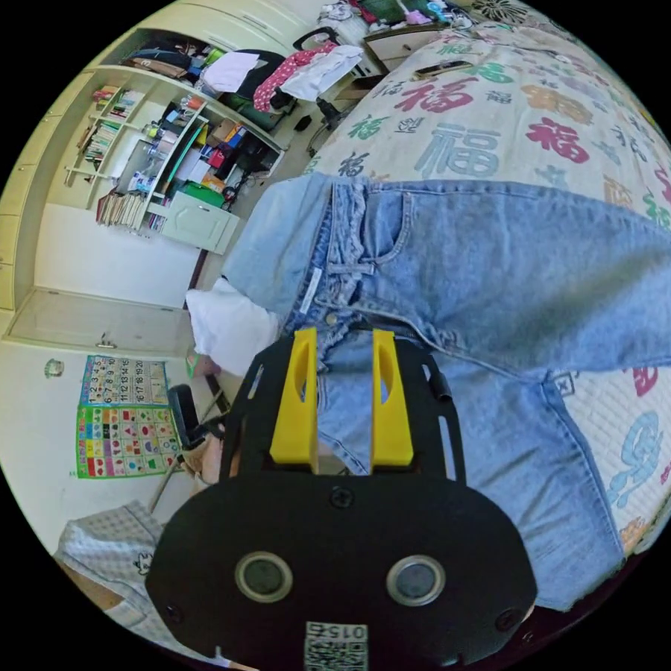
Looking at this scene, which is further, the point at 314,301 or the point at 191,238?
the point at 191,238

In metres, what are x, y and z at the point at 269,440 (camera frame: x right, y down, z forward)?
(-0.023, 0.036, 0.065)

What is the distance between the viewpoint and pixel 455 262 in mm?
242

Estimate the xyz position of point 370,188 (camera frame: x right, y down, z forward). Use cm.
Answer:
(5.8, -24.7, 30.0)

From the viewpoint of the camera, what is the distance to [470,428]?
0.207 metres

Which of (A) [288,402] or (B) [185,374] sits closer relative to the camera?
(A) [288,402]

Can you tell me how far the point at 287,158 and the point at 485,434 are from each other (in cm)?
209.1

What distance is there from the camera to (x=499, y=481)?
17.5 cm

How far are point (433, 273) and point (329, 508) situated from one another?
284mm

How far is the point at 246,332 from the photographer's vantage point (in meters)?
0.344

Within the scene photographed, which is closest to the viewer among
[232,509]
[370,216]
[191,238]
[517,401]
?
[232,509]

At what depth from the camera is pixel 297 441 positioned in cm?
6.4

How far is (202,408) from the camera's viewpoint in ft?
4.289

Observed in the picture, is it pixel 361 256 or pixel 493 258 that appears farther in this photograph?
pixel 361 256

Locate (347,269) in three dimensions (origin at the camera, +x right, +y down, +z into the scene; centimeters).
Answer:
(1.8, -9.9, 30.6)

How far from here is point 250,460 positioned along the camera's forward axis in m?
0.058

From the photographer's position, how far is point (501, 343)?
202 mm

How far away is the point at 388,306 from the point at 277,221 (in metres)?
0.267

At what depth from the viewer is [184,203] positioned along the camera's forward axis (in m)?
1.260

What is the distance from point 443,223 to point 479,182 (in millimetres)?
99

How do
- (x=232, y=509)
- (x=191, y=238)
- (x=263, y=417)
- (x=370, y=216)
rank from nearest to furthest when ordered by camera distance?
1. (x=232, y=509)
2. (x=263, y=417)
3. (x=370, y=216)
4. (x=191, y=238)

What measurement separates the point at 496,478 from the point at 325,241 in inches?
16.41

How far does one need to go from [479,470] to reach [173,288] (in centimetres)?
294.3
